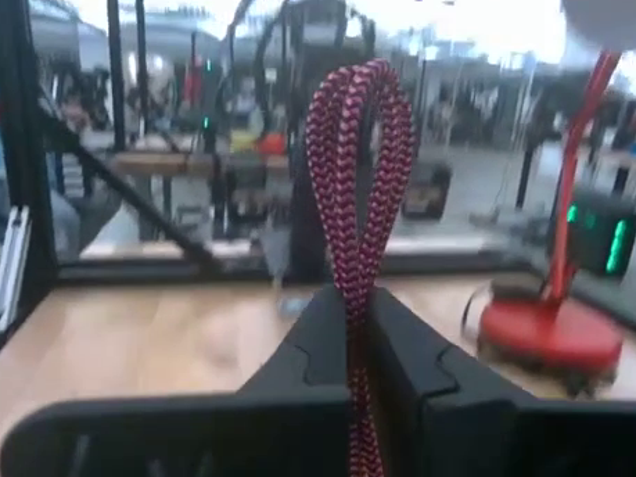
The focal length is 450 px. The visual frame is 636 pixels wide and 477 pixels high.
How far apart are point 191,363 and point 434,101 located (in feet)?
14.103

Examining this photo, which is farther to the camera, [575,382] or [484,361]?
[484,361]

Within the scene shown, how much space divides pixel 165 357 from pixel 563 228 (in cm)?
48.1

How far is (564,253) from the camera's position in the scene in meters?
0.522

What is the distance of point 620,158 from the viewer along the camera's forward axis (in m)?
3.482

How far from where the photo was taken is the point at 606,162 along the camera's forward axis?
11.889 feet

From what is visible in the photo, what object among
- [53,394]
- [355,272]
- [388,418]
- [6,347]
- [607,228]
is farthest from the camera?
[607,228]

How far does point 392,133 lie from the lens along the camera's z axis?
3.84 inches

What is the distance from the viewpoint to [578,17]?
1.096 feet

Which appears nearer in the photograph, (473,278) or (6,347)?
(6,347)

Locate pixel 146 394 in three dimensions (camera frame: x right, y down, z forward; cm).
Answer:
(-15.5, 14.0, 40.4)

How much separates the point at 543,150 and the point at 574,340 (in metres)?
4.411

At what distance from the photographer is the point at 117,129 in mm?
2024

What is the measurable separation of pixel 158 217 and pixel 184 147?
4.720ft

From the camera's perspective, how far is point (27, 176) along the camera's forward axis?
0.558 meters

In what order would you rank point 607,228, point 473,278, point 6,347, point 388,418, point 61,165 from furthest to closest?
point 607,228, point 473,278, point 61,165, point 6,347, point 388,418

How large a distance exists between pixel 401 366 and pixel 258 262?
2.038 ft

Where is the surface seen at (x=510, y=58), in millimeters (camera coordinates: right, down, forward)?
(1817, -1693, 4203)

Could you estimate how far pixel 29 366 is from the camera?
0.437 m

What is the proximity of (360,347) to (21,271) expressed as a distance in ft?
1.912

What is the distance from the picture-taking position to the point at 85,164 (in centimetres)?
57.1

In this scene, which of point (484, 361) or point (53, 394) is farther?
point (484, 361)

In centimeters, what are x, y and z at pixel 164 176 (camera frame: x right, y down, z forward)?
(-65.3, -26.2, 191.2)
